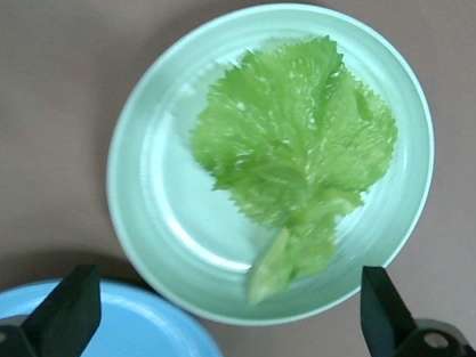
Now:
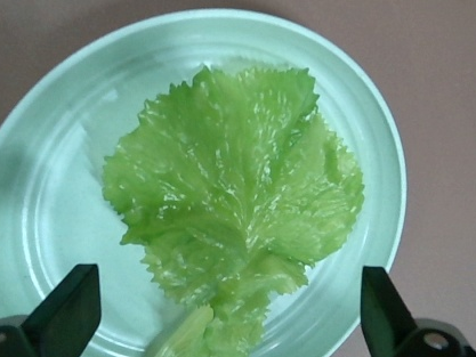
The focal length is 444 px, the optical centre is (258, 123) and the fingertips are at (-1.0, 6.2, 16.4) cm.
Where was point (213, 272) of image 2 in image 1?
[283, 201]
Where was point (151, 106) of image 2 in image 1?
[214, 89]
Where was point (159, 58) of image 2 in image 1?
[214, 53]
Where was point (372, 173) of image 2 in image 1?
[400, 108]
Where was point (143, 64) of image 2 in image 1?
[203, 59]
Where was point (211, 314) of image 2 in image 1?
[288, 233]
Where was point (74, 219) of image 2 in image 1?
[178, 180]
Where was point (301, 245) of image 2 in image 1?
[352, 175]
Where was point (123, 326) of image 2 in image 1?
[229, 254]
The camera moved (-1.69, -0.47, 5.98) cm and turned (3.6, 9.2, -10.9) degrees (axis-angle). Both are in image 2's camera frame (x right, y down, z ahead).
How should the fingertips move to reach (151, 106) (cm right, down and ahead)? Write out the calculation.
Same point in image 1: (214, 89)
Lens distortion: small
Without the rotation = (214, 89) rotated by (-3.6, -9.2, 10.9) degrees = (146, 102)
Shift in x = 146 - 151 = -5 px, too small to triangulate
Estimated depth ~ 18.8 cm
Right of the camera = (x - centre x) * depth / focal length = (151 - 258) * 18.8 / 444 = -4.5 cm
Down from the camera = (y - centre y) * depth / focal length = (106 - 123) * 18.8 / 444 = -0.7 cm
From the fingertips = (right, down, depth) - fingertips = (-4.5, -0.7, 18.8) - (-1.0, 6.2, 16.4) = (-3.5, -6.9, 2.4) cm
Between the fingers? no
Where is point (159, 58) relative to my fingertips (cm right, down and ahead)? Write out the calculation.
Same point in image 1: (214, 53)
Lens distortion: small
Without the rotation = (214, 53) rotated by (-3.6, -9.2, 10.9) degrees = (153, 66)
Shift in y = 66 - 58 = 8 px, too small to triangulate
Estimated depth ~ 18.1 cm
Right of the camera = (x - centre x) * depth / focal length = (159 - 258) * 18.1 / 444 = -4.0 cm
Down from the camera = (y - centre y) * depth / focal length = (58 - 123) * 18.1 / 444 = -2.6 cm
From the fingertips = (right, down, depth) - fingertips = (-4.0, -2.6, 18.1) - (-1.0, 6.2, 16.4) = (-3.0, -8.8, 1.7) cm
Between the fingers? no
